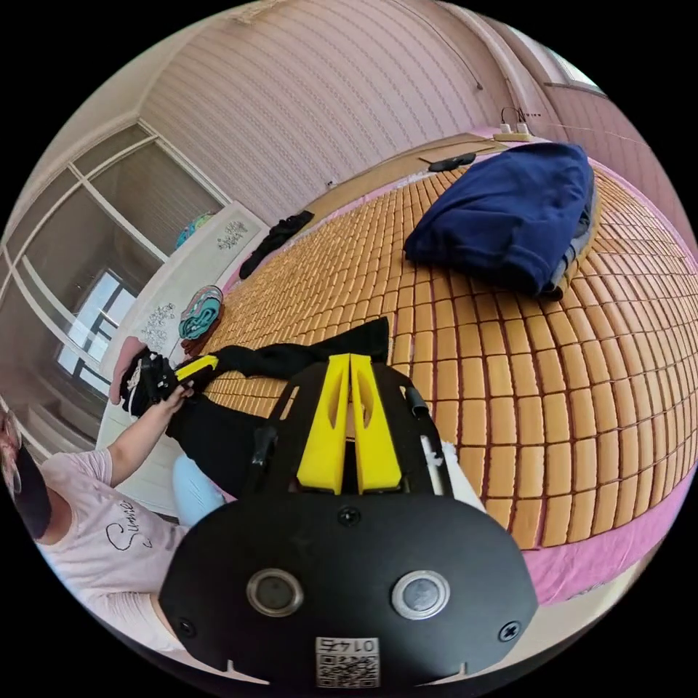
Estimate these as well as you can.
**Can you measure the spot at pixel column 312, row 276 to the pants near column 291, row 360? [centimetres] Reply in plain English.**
The distance from the spot at pixel column 312, row 276 to the pants near column 291, row 360 is 28.0 cm.

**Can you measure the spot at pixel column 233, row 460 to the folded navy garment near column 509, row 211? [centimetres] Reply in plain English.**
The distance from the spot at pixel column 233, row 460 to the folded navy garment near column 509, row 211 is 53.1 cm.

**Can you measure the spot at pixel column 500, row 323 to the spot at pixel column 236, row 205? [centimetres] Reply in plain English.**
The distance from the spot at pixel column 500, row 323 to the spot at pixel column 236, row 205 is 232.4 cm.

